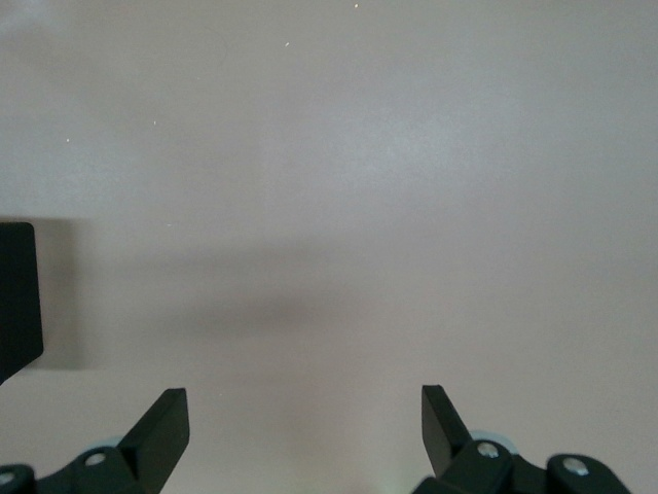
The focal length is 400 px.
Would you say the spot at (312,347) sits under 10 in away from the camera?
Nope.

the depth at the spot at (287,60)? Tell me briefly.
22.9 in, roughly.

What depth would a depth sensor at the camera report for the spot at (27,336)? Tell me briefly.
It's roughly 23.6 in from the lens.

